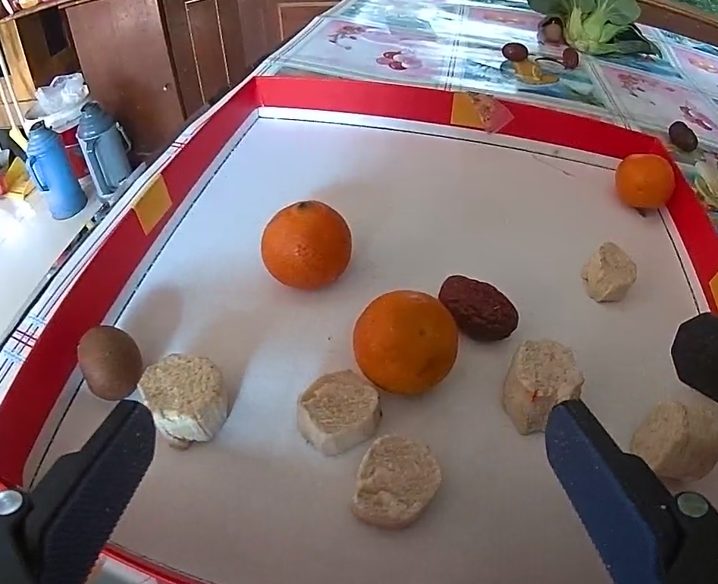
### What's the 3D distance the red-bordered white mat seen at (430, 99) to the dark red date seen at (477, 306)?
Estimated: 153 millimetres.

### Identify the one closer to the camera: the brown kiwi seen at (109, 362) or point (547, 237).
The brown kiwi seen at (109, 362) is closest.

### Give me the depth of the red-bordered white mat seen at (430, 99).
About 256 millimetres from the camera.

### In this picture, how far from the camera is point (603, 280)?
That's 173 millimetres.

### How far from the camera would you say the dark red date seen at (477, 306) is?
Looks like 158 millimetres.

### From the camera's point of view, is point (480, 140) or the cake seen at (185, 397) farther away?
Point (480, 140), it's more distant.

